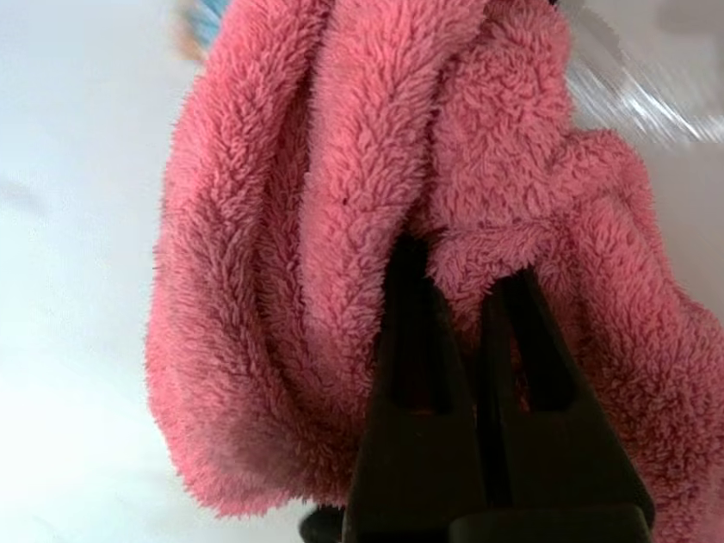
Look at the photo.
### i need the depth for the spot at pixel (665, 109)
10.4 cm.

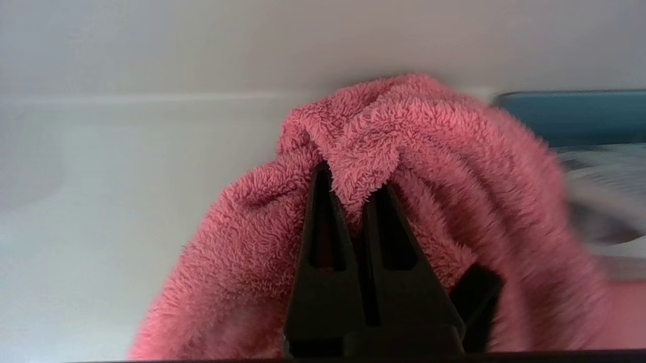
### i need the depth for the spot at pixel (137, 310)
21.8 cm.

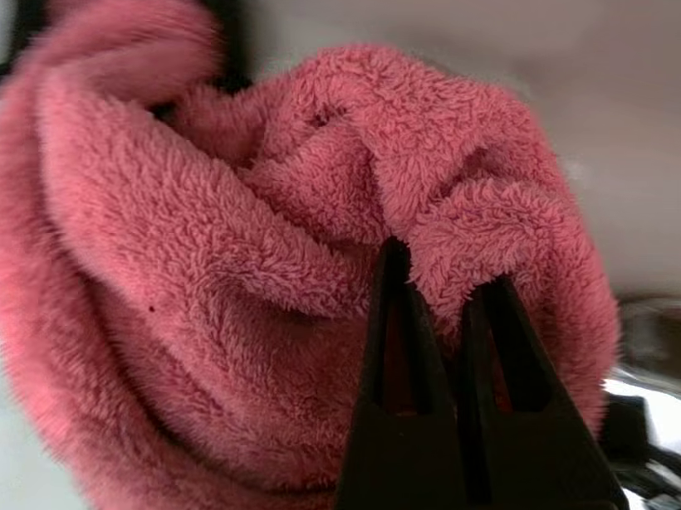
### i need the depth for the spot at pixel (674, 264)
12.7 cm.

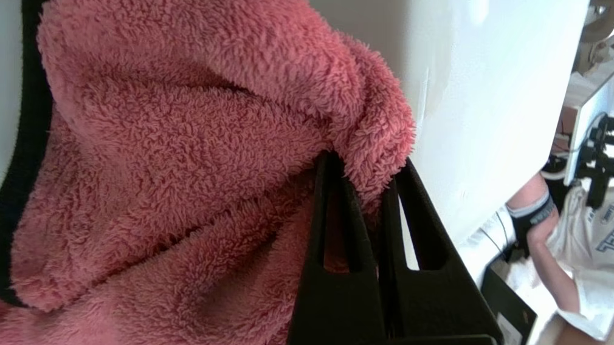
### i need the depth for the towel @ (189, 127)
11.8 cm.

